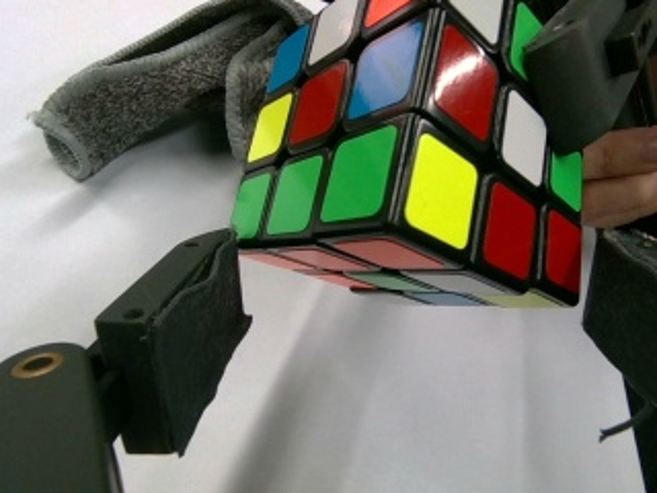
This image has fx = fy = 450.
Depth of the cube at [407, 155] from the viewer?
68 millimeters
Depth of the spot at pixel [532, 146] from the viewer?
83 millimeters
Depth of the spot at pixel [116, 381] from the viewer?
66 millimeters
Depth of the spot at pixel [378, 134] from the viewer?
74 millimeters
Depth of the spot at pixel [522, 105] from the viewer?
82 millimeters
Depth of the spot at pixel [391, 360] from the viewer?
166 millimeters
